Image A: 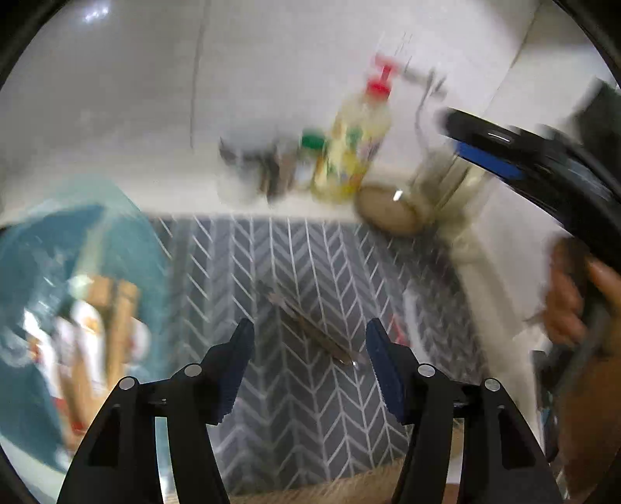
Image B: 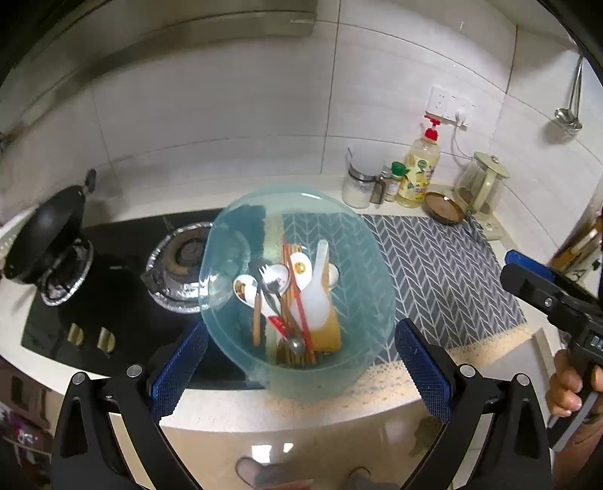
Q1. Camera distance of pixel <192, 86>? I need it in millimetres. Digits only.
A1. 365

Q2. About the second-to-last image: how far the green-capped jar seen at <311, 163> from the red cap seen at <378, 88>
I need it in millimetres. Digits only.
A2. 167

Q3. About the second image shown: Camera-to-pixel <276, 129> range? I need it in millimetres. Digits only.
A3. 491

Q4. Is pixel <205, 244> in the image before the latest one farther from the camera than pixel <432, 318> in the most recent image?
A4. Nope

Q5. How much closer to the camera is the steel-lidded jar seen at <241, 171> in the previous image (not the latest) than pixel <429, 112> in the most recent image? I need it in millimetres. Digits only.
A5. 151

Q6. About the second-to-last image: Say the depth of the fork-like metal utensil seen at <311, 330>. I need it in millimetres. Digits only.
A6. 276

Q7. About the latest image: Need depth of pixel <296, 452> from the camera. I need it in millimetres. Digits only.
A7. 232

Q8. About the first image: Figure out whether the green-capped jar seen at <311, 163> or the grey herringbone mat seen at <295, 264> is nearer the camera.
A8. grey herringbone mat

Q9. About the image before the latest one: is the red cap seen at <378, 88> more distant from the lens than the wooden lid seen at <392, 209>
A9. Nope

